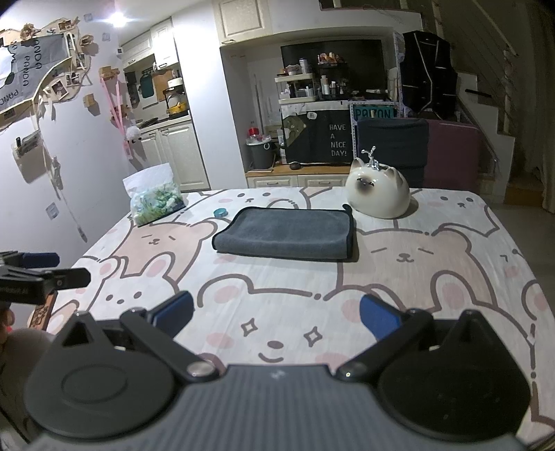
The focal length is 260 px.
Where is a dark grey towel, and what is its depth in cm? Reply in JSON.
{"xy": [259, 232], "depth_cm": 59.4}
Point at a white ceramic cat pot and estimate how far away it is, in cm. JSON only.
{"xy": [378, 191], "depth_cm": 55.9}
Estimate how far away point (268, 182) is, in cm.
244.9
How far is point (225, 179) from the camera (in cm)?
254.3
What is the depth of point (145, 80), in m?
2.52
